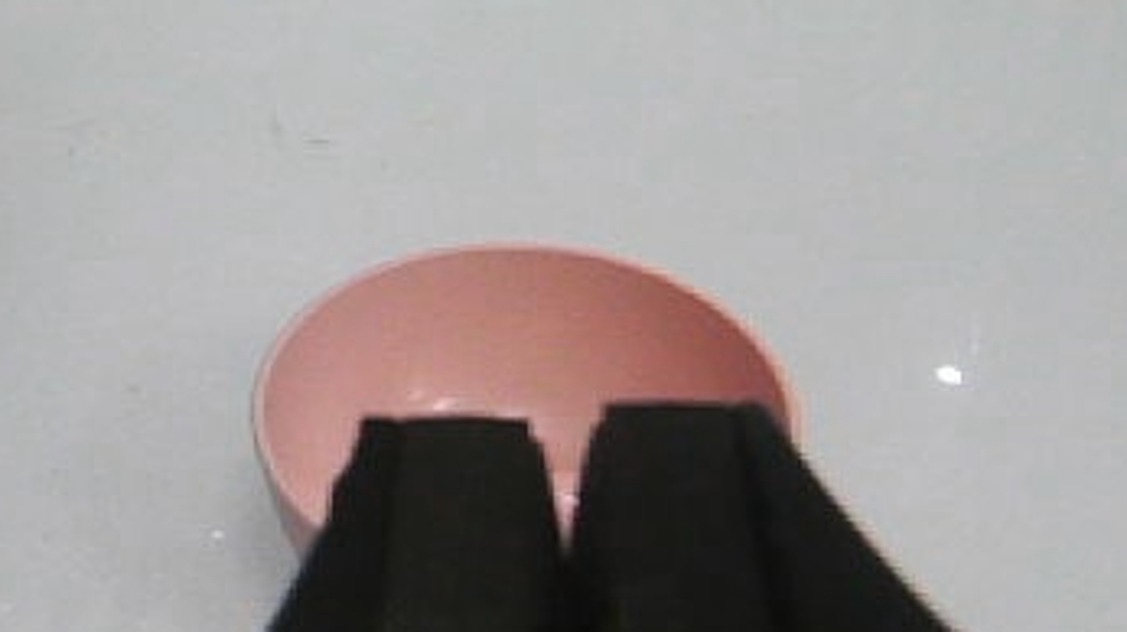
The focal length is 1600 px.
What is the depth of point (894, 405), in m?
0.50
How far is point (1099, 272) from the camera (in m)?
0.57
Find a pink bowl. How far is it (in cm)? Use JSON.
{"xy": [532, 333], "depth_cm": 46.1}
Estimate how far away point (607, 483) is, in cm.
9.8
